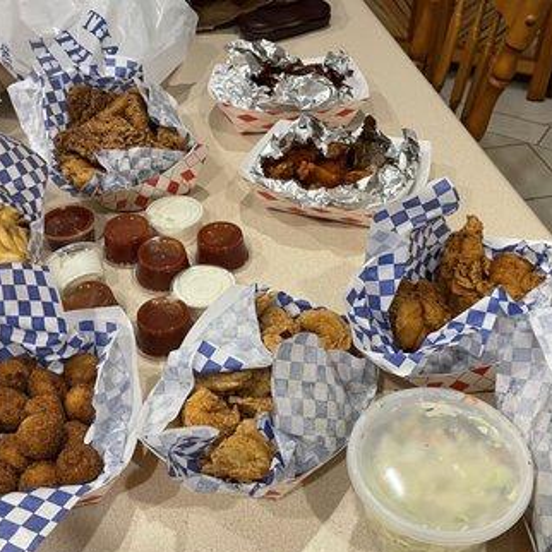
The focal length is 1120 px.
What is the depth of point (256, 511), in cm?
98.4
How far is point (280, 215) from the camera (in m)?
1.291
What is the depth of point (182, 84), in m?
1.528
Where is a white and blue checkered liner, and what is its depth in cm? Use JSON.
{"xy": [295, 395], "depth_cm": 95.3}
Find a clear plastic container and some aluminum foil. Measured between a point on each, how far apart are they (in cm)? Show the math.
Clear plastic container: at (438, 477), depth ≈ 90.9 cm
Aluminum foil: at (350, 194), depth ≈ 123.9 cm
Offset across the image ≈ 27.9 cm
Depth offset = 123.9 - 90.9 = 33.0 cm
Distance = √(offset across the image² + depth offset²) = √(27.9² + 33.0²) = 43.2 cm
